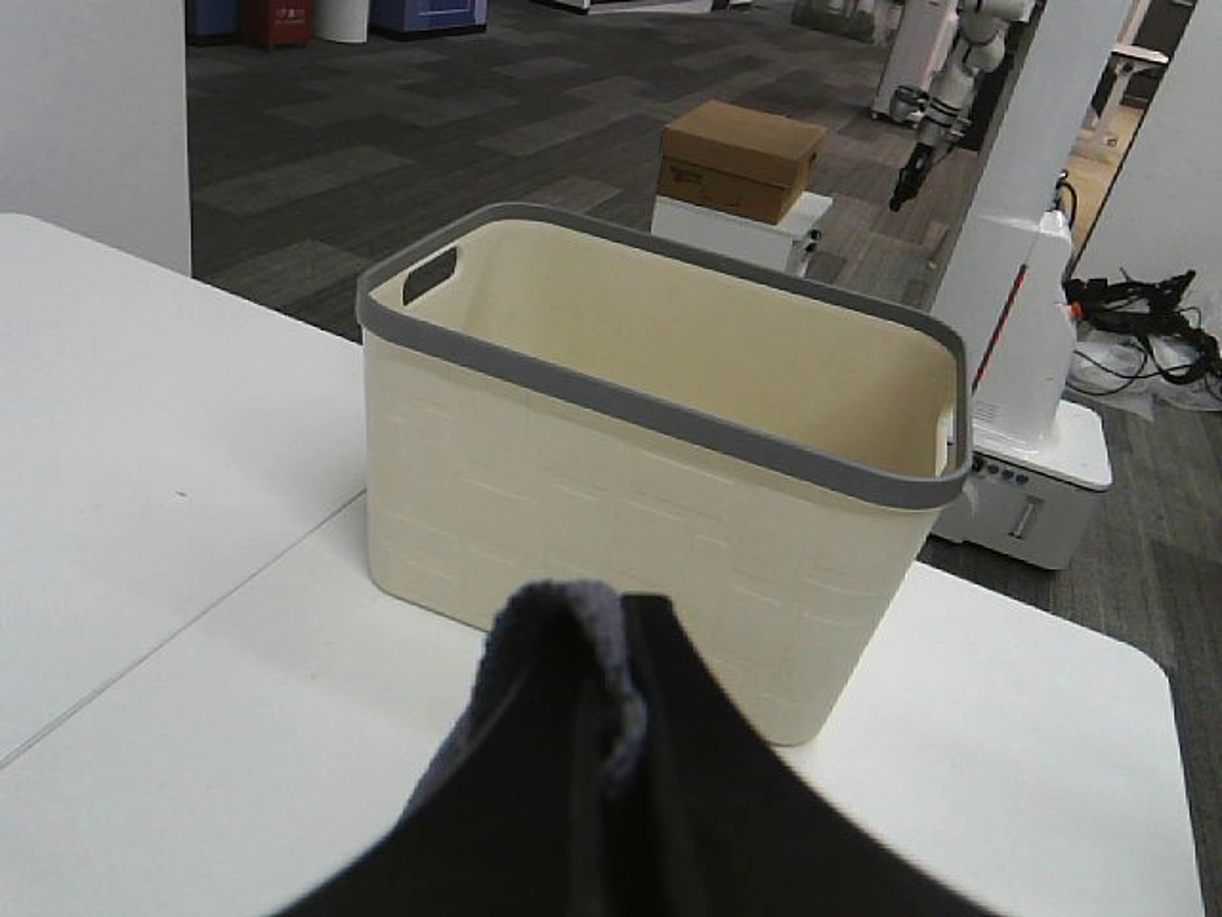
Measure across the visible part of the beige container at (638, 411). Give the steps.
Actual size ≈ 32.0 cm
Edge pixels: (365, 341), (914, 553)
Size in pixels = sqrt((914 - 365)^2 + (553 - 341)^2) = 589 px
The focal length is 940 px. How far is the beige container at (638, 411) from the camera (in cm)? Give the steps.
Depth = focal length * actual size / size in pixels = 940 * 32.0 / 589 = 51.1 cm
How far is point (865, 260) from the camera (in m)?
3.500
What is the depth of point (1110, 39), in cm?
173.6
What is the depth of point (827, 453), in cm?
47.6
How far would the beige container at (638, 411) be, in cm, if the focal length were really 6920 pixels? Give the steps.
Depth = focal length * actual size / size in pixels = 6920 * 32.0 / 589 = 376.0 cm
